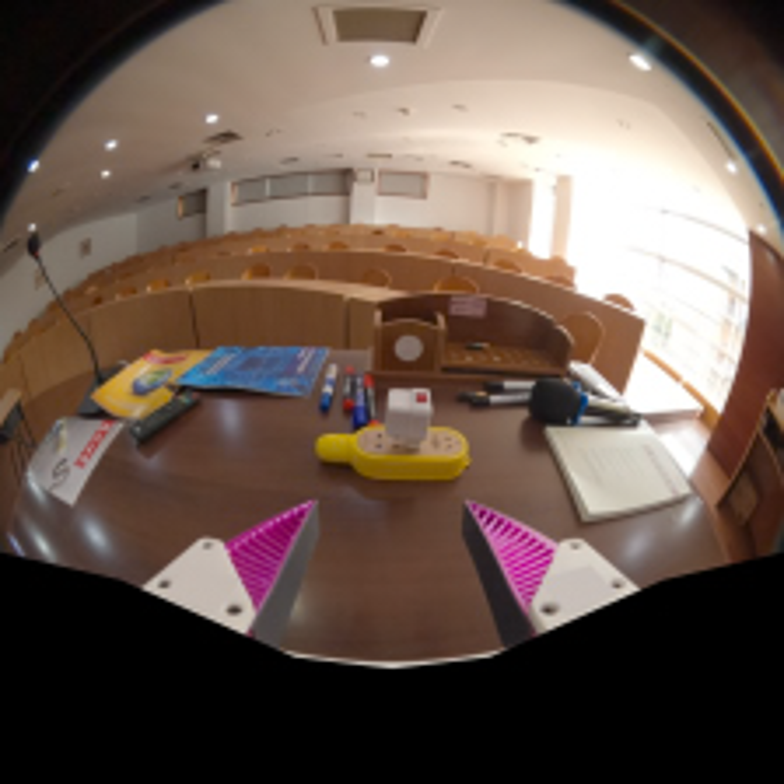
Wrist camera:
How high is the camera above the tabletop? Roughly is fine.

268mm

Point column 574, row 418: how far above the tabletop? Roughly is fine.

17mm

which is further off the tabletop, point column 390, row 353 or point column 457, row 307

point column 457, row 307

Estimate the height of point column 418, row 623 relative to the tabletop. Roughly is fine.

0mm

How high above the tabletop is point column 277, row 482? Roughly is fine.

0mm

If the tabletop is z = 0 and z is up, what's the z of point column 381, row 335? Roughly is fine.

79mm

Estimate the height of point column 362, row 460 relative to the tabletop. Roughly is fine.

23mm

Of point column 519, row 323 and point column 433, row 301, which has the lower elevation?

point column 519, row 323

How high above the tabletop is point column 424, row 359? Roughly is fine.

37mm

